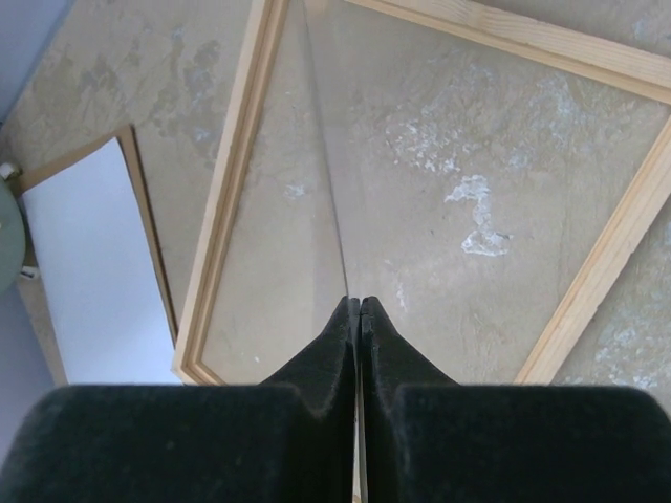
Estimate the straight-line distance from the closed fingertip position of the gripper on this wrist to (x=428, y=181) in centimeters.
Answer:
20.7

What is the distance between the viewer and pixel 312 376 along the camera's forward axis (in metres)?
0.083

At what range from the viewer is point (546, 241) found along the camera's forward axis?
29.2 centimetres

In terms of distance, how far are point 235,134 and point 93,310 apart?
38.0 centimetres

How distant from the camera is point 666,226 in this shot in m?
0.252

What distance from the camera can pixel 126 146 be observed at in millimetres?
536

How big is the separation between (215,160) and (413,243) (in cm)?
22.7

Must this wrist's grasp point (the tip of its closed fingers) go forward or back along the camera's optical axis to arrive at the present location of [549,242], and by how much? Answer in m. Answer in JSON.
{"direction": "forward", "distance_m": 0.142}

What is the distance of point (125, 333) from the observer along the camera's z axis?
0.604 meters

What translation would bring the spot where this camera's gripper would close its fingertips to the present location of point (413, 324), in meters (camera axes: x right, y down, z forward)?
(0.054, 0.040, 0.211)

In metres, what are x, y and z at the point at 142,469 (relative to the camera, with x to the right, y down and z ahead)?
(-0.013, 0.015, 0.031)

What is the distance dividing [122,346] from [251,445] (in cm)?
65.4

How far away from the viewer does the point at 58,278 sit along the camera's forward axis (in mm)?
683

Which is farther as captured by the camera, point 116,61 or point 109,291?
point 109,291

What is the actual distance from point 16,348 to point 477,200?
0.794 meters

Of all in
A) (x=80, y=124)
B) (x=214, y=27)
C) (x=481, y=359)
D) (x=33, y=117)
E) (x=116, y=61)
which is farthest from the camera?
(x=33, y=117)

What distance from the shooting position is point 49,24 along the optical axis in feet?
1.971

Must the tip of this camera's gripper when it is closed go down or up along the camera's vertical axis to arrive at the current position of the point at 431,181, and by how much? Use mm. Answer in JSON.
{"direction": "up", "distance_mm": 69}

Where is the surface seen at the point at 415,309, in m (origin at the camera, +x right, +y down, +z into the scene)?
(0.064, 0.046, 0.357)

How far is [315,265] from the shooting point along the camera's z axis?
0.408 metres

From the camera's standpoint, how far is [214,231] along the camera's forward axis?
17.86 inches

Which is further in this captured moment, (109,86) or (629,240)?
(109,86)

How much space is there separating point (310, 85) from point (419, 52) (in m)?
0.099

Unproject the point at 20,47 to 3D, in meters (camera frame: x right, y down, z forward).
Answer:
(-0.416, -0.270, 0.630)

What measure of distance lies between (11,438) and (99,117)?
0.522 meters

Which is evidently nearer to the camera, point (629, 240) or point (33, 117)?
point (629, 240)

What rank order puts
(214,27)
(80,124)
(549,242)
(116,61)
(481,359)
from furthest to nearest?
(80,124) → (116,61) → (214,27) → (481,359) → (549,242)
